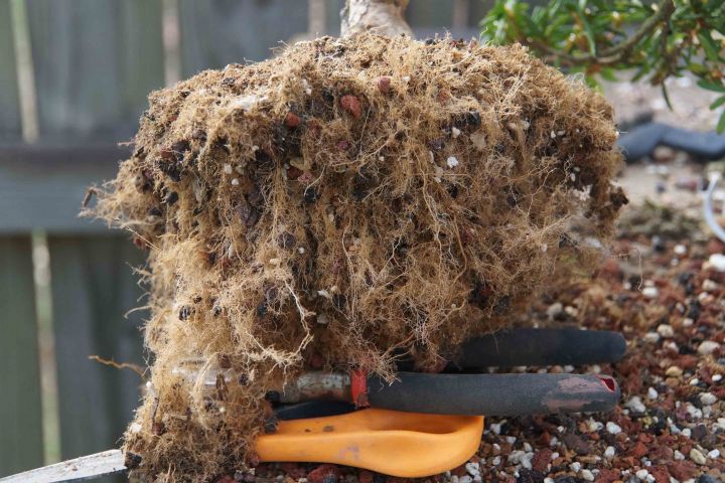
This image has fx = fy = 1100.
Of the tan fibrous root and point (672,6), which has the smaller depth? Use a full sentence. Looking at the tan fibrous root and point (672,6), what sits nearer the lens is the tan fibrous root.
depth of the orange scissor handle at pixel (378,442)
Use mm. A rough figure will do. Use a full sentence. The orange scissor handle at pixel (378,442) appears at a camera distance of 469 mm.
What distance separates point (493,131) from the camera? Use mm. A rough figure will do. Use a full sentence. Point (493,131) is at a depth of 459 mm.
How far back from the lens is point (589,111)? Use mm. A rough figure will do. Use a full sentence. The camera sees point (589,111) at a depth of 494 mm.
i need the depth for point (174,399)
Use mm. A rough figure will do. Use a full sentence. Measured from the camera, point (174,399) is 479 mm away.
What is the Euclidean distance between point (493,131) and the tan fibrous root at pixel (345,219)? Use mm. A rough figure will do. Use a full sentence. Between point (493,131) and the tan fibrous root at pixel (345,219), the distance is 72 mm.
